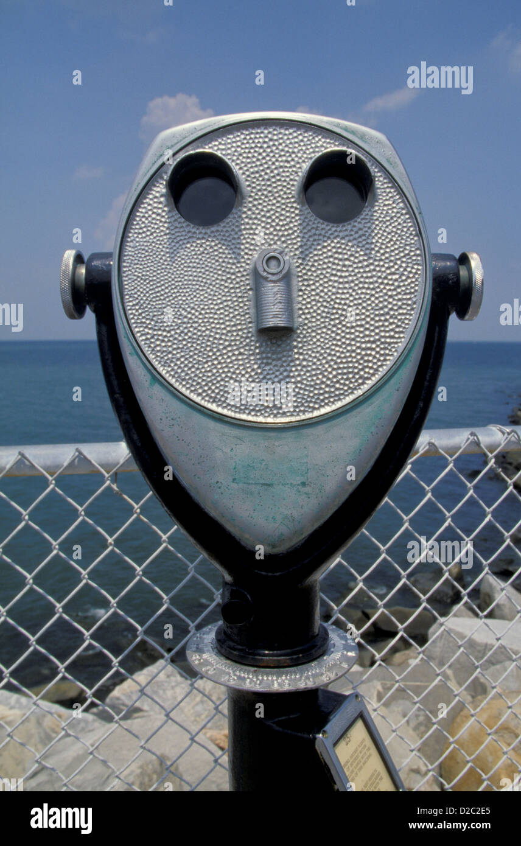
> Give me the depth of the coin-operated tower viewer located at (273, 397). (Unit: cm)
about 90.8 cm
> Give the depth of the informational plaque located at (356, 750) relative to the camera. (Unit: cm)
about 95.0 cm
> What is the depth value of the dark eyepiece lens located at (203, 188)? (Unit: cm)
about 94.8 cm
